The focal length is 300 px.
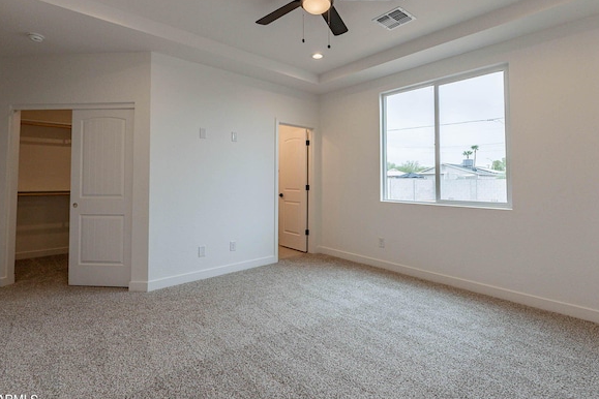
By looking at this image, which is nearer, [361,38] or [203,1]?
[203,1]

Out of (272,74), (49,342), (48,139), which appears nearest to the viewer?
(49,342)

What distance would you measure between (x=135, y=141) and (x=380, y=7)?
293 centimetres

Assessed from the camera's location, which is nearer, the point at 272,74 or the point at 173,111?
the point at 173,111

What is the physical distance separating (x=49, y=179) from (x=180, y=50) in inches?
141

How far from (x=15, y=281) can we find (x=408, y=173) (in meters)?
5.15

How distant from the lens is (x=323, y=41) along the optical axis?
3.55 meters

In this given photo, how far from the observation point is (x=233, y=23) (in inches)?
121

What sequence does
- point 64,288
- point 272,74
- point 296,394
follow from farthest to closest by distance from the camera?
point 272,74
point 64,288
point 296,394

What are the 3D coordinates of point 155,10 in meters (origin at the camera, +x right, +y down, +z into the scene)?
(-1.37, -1.80, 2.83)

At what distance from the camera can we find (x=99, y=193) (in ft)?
11.3

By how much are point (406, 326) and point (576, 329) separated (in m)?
1.40

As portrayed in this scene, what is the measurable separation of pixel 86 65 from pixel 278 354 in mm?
3694

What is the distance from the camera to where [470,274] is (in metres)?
3.48

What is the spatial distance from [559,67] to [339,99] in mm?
2731

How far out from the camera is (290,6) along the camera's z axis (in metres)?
2.32

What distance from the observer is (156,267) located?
3.42 metres

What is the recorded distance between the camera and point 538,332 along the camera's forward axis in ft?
8.15

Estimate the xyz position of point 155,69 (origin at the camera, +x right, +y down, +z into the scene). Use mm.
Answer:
(-1649, -1489, 3405)

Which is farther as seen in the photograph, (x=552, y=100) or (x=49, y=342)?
(x=552, y=100)

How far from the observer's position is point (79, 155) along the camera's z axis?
3.44 meters

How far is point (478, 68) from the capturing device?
341 cm

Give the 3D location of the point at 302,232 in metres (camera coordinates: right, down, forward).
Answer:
(0.05, 0.59, 5.43)
